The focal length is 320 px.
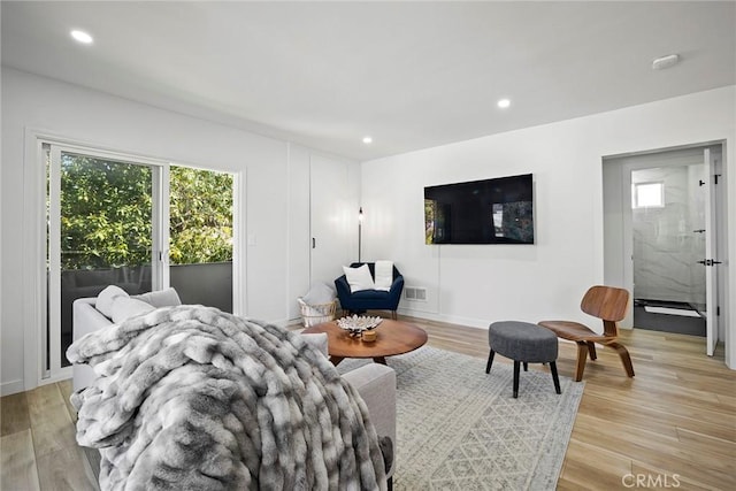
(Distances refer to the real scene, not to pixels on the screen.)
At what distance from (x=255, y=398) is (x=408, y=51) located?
7.96ft

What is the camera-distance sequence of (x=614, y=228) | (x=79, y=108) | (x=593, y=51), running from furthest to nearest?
(x=614, y=228) → (x=79, y=108) → (x=593, y=51)

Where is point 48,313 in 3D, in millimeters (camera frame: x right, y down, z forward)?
(-2758, 586, 2775)

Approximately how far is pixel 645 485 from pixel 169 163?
445cm

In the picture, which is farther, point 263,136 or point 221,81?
point 263,136

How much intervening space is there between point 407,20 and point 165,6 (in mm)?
1444

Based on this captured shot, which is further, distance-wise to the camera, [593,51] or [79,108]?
[79,108]

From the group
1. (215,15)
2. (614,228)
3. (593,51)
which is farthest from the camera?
(614,228)

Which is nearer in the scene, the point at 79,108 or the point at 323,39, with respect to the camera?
the point at 323,39

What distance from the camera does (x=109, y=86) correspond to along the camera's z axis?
2854 mm

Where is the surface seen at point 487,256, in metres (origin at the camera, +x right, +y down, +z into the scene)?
(1.59, 0.15, 4.30)

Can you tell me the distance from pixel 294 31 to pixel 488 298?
12.0ft

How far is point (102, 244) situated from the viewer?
10.1ft

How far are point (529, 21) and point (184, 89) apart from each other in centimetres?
282

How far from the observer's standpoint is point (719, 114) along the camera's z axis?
2957 mm

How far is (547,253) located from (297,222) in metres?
3.29

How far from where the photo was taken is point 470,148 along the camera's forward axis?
445 cm

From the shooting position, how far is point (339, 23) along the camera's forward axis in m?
2.04

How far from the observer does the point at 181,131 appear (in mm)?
3494

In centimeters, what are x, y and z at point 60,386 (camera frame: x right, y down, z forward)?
(-256, 118, 267)

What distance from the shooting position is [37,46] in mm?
2262

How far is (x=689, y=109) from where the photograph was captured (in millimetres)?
3072

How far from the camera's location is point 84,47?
7.48ft
